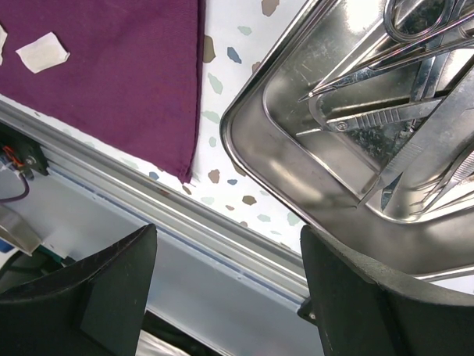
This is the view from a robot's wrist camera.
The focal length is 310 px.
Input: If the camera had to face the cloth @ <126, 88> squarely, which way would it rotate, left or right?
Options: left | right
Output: left
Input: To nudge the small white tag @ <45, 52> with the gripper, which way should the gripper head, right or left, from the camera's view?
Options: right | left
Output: left
